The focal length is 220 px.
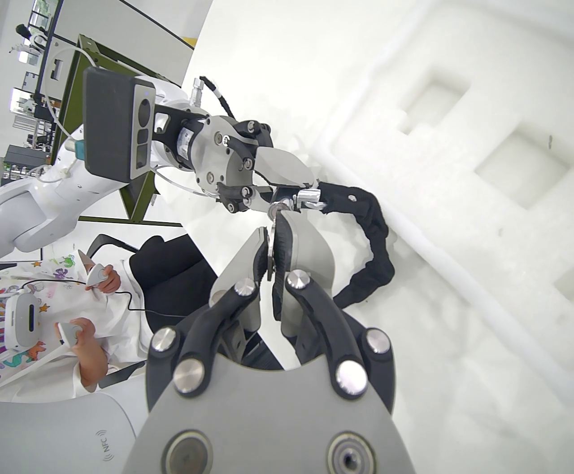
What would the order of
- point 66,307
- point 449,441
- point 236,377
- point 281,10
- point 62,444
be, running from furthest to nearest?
point 66,307 → point 281,10 → point 62,444 → point 449,441 → point 236,377

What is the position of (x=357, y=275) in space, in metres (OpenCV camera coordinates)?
(0.090, 0.050, 0.241)

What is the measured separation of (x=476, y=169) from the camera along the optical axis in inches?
6.54

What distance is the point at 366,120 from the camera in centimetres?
21.6

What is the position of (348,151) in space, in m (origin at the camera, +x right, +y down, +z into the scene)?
(0.076, -0.084, 0.226)

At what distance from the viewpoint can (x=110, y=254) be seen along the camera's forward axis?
940 millimetres

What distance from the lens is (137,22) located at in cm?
145.5

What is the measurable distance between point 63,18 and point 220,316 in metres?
2.126

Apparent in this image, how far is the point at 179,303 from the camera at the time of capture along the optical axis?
2.363ft

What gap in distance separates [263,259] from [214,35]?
57.2cm

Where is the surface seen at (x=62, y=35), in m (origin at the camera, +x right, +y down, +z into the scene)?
(-1.308, -1.199, 1.145)

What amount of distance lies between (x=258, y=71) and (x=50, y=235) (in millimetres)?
467

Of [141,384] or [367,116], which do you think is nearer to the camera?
[367,116]

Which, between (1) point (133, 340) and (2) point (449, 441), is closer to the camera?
(2) point (449, 441)

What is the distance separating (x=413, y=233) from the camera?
0.188 metres

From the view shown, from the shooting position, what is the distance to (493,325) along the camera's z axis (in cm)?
15.1

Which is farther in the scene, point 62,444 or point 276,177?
point 62,444

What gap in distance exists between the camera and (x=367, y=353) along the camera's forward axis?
6.7 centimetres

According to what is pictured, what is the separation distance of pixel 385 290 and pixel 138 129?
0.897 ft

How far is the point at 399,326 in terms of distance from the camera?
0.753 feet

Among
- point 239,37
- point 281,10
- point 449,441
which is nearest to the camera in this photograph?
point 449,441

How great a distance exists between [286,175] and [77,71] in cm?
94.9

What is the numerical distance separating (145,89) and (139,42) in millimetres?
2152
